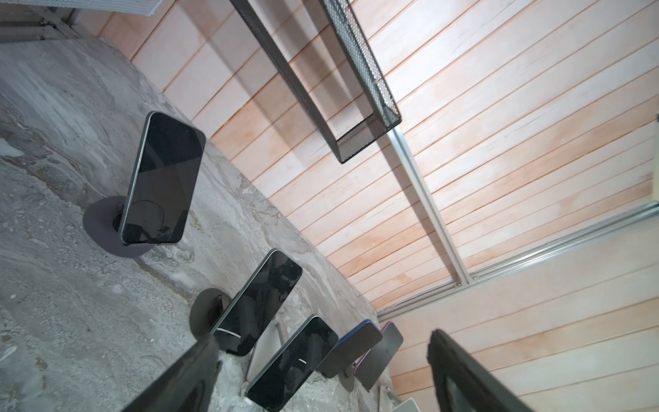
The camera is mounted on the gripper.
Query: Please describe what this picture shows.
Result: Several phones, some propped on dark round stands, sit on a grey marbled surface in front of a pale wooden plank wall, with a dark mesh-sided frame above and dark gripper fingers at the bottom edge.
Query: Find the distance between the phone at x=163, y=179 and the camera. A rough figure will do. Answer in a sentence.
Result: The camera is 281 mm from the phone at x=163, y=179.
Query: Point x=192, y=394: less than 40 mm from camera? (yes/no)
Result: no
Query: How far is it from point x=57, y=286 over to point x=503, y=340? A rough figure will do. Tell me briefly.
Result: About 1040 mm.
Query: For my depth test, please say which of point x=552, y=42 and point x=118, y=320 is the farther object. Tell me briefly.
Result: Point x=552, y=42, by depth.
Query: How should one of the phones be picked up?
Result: Grip it gently by its side edges.
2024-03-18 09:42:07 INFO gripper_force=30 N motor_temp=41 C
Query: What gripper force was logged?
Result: The logged gripper force was 30 N.
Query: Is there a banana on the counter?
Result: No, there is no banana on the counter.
